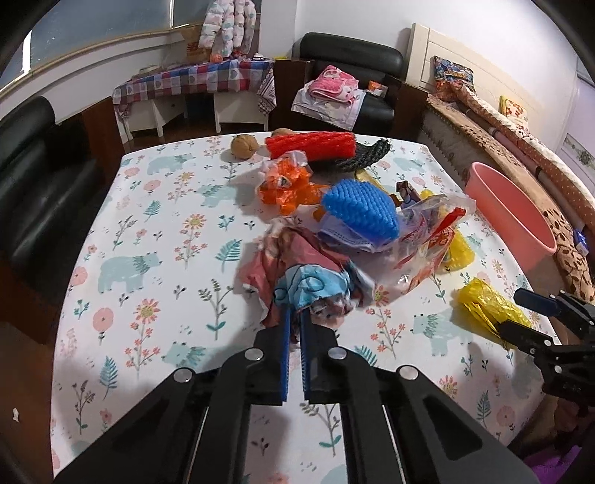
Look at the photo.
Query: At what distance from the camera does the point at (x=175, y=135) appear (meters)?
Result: Roughly 1.413 m from the viewpoint.
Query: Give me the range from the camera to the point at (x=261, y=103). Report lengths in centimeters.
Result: Depth: 116.3 cm.
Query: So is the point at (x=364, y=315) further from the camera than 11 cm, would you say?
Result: Yes.
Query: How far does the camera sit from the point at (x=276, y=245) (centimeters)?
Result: Maybe 15.3 cm.
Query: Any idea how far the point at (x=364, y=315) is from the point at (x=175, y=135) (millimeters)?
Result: It's about 1846 mm.
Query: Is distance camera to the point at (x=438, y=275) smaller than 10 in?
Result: Yes.
